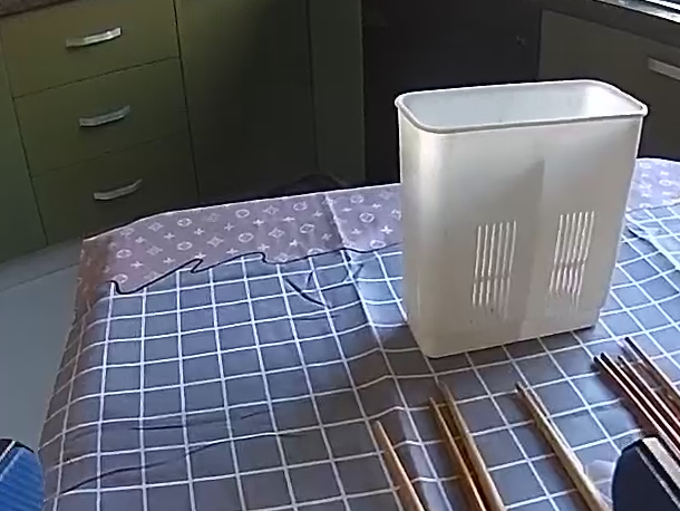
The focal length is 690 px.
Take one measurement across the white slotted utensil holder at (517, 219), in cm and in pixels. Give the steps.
Real size ≈ 16.4 cm
Opposite edges: (519, 83), (528, 339)
Size in the image = √((528 − 519)² + (339 − 83)²) = 256 px
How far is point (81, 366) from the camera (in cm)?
44.3
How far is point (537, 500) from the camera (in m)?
0.330
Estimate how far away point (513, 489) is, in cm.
33.9
